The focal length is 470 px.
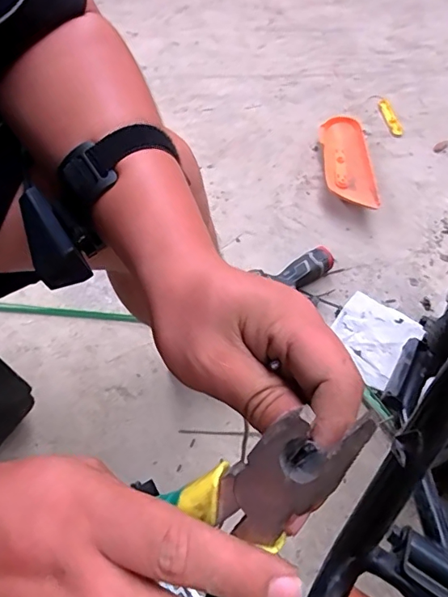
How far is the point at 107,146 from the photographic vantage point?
0.945 ft

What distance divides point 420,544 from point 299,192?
0.873 m

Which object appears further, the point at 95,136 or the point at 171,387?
the point at 171,387

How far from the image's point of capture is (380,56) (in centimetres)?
153.7

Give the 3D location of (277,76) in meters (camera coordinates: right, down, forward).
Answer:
(0.161, -0.663, 1.402)

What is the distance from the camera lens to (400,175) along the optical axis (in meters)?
1.240

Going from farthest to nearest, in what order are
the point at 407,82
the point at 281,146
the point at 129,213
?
the point at 407,82, the point at 281,146, the point at 129,213

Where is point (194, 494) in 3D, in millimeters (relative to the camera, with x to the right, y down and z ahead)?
(-12, 77, 183)

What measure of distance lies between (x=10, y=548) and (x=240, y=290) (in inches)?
5.43

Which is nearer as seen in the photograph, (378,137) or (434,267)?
(434,267)

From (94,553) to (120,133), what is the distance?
231 millimetres

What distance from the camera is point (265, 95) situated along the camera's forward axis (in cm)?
138.3

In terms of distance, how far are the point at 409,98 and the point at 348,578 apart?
1417 mm

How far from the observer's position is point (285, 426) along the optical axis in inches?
6.71

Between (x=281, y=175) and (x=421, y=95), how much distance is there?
606mm

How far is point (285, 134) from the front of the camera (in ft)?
4.342

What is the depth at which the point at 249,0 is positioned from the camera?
1.713 meters

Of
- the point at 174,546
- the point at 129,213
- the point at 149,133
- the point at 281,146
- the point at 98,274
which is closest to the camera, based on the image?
the point at 174,546

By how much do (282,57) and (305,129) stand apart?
0.302 m

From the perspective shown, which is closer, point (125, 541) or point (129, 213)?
point (125, 541)

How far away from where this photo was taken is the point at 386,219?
1.128m

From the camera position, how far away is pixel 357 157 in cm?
119.5

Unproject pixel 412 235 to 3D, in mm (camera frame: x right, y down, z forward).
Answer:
(445, -148, 1105)
